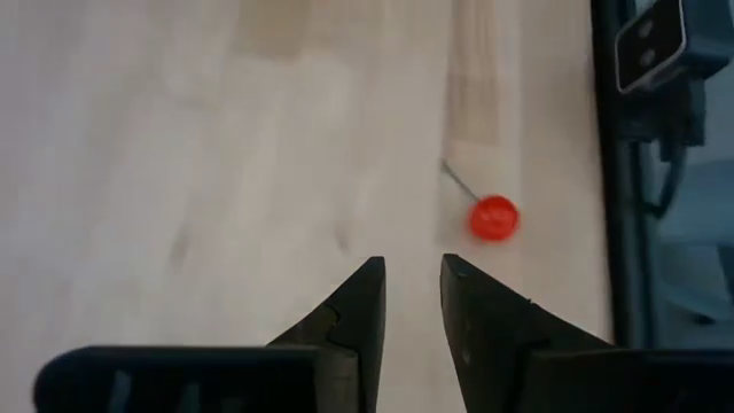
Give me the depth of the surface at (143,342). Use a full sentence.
The surface at (143,342) sits 16.5 centimetres from the camera.
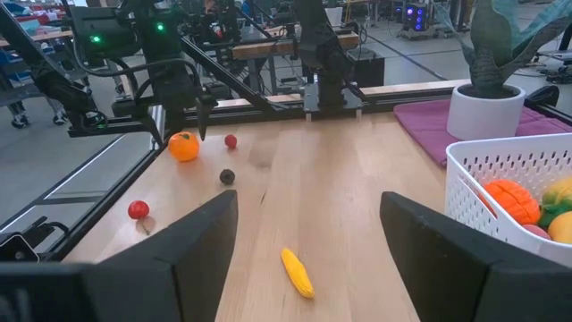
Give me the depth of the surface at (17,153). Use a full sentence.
The surface at (17,153) sits 294.2 centimetres from the camera.
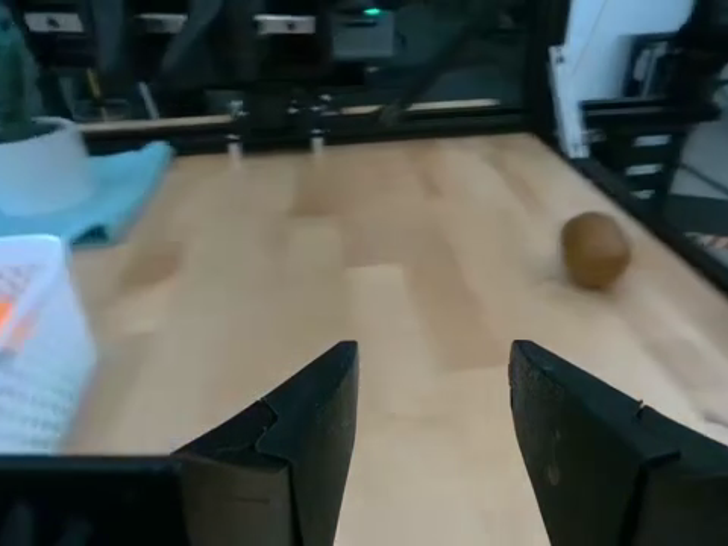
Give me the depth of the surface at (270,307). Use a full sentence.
The surface at (270,307) sits 37.0 centimetres from the camera.
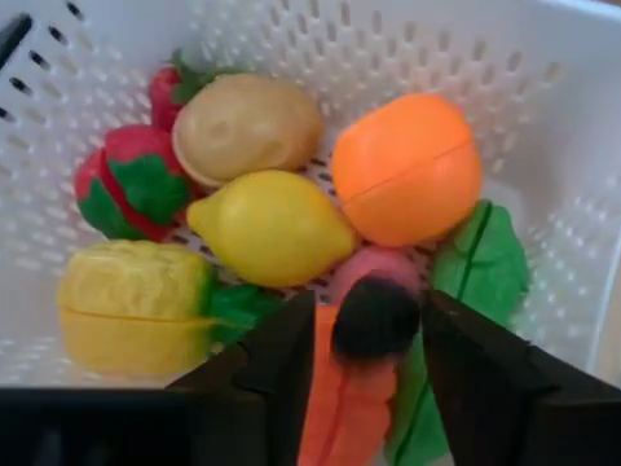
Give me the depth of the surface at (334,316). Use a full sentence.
The surface at (334,316) sits 11.4 centimetres from the camera.
